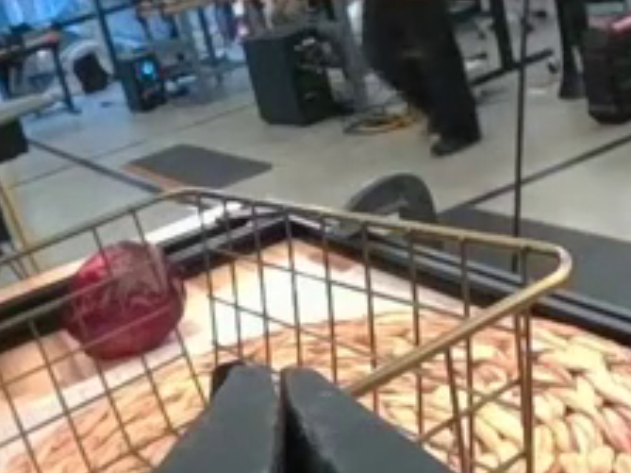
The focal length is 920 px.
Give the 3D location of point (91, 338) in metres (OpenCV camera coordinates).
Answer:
(-0.164, 0.074, 0.651)

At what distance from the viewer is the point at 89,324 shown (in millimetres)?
651

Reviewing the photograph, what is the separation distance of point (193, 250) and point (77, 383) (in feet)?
0.698

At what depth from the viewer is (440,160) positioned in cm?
403.9

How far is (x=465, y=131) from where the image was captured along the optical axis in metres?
4.160

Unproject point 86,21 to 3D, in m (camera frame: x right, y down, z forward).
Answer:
(-1.437, -1.341, 5.584)

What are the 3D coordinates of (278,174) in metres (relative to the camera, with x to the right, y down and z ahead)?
(-0.183, -0.285, 4.237)

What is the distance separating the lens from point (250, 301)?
0.708m

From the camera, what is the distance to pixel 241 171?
174.56 inches

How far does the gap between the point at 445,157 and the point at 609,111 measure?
688 millimetres

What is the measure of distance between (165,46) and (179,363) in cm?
531.0

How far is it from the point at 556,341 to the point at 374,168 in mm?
3526

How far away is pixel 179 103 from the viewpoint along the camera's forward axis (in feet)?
19.417

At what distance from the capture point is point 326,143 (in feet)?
15.048

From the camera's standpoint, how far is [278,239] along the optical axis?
83.9 cm

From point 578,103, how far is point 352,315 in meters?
4.080

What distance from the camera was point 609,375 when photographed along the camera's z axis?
471 mm
